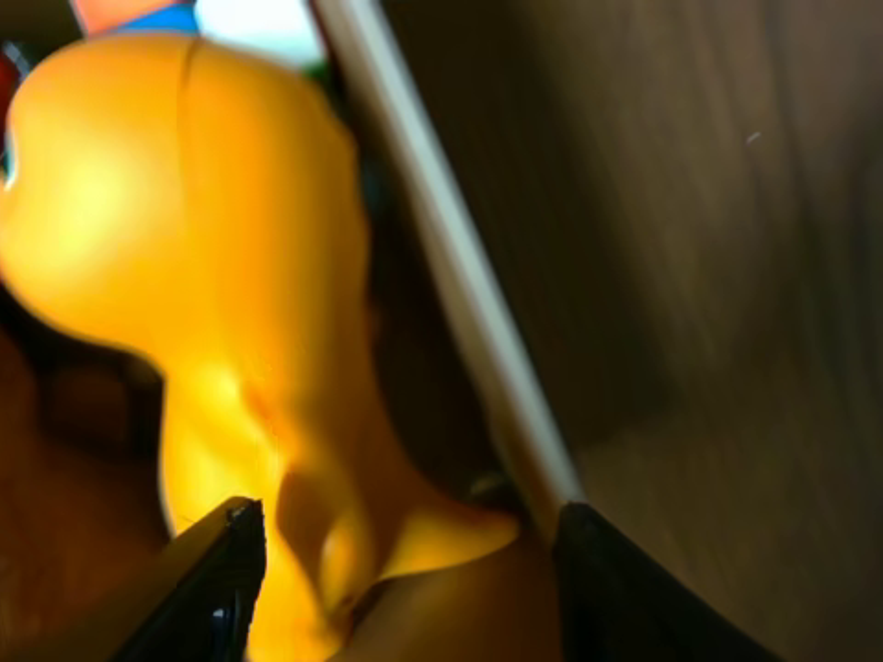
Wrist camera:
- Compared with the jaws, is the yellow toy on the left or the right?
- Left
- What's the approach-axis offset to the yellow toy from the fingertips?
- 3 cm
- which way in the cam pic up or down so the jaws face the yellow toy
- Up
